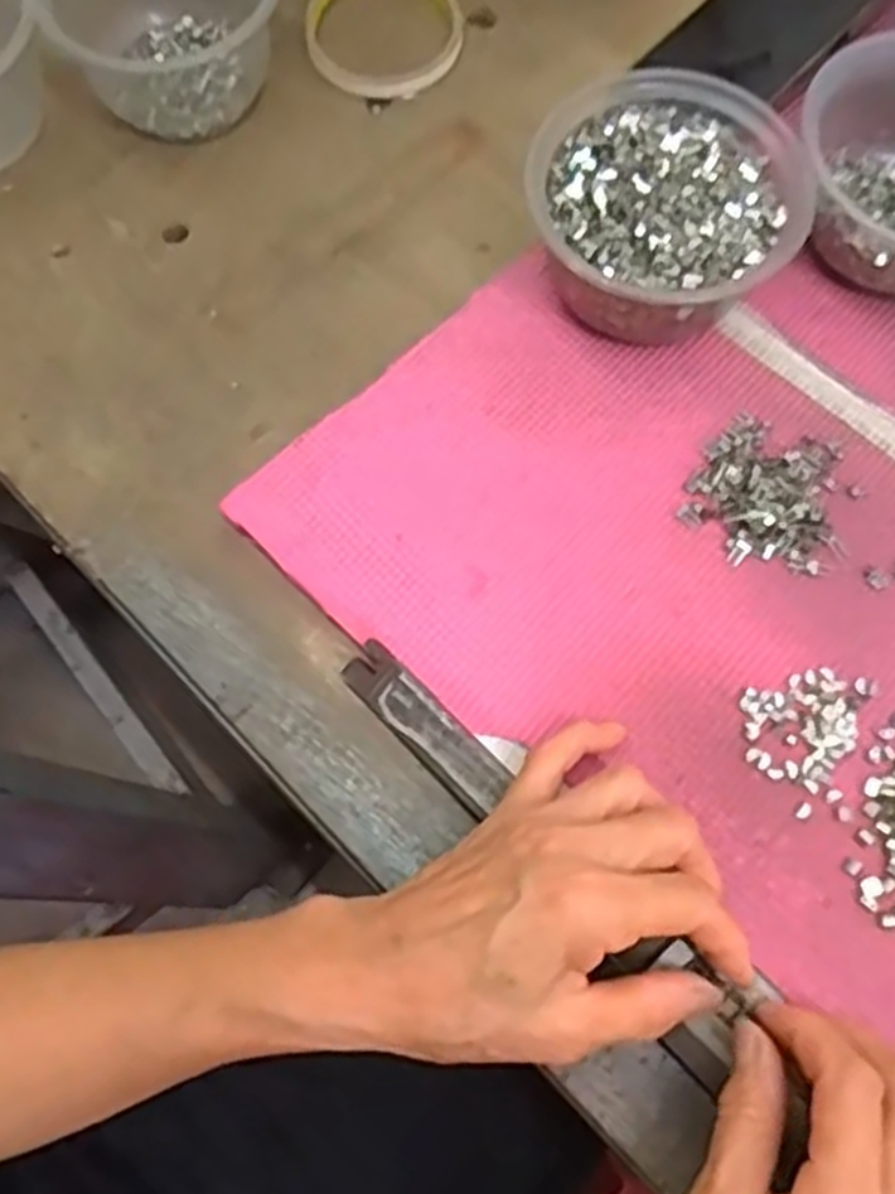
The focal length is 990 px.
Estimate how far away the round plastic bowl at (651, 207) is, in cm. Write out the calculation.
Opposite edges: (528, 206), (815, 206)
Actual span: about 12.7 cm
Apparent span = 815 - 528 = 287 px
Distance from the camera = focal length * actual span / apparent span = 990 * 12.7 / 287 = 43.8 cm
